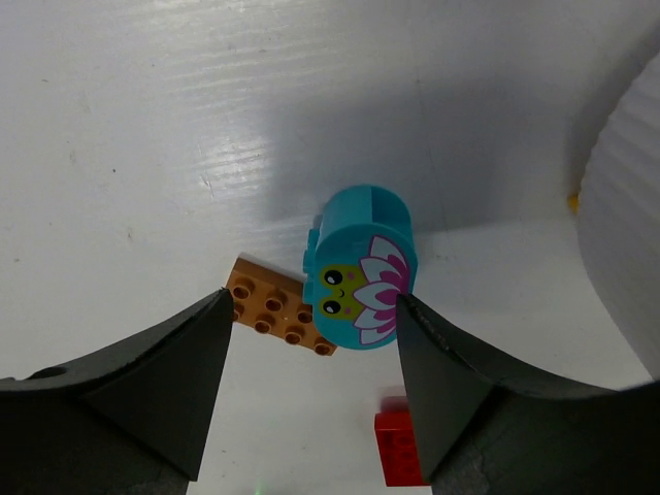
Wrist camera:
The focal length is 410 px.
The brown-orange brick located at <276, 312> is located 5 cm from the end effector's fingertips.
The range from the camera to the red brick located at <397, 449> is 23 cm.
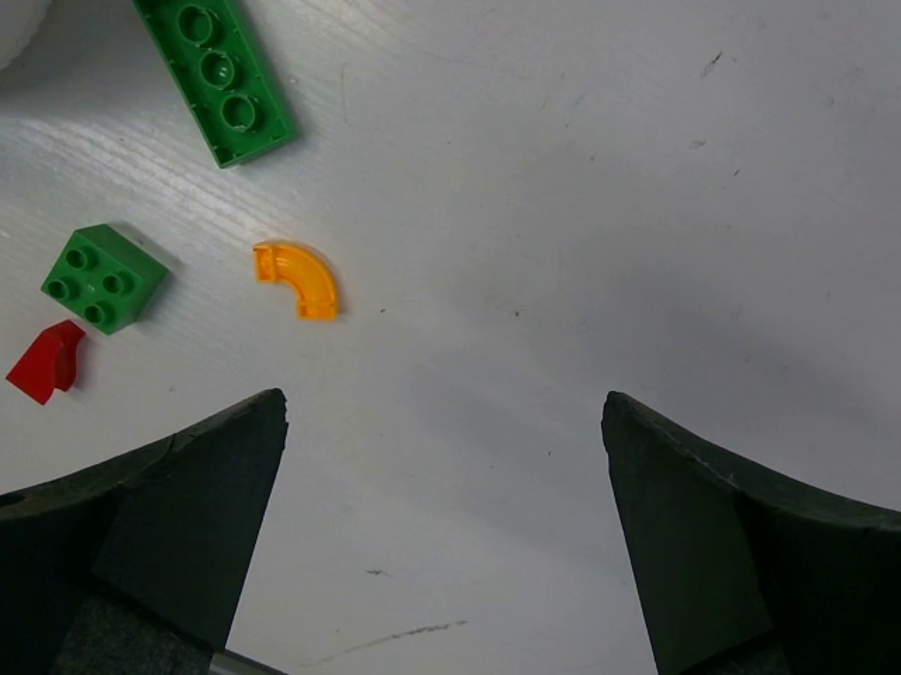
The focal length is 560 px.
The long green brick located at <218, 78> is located 15 cm from the end effector's fingertips.
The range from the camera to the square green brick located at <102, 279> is 22 cm.
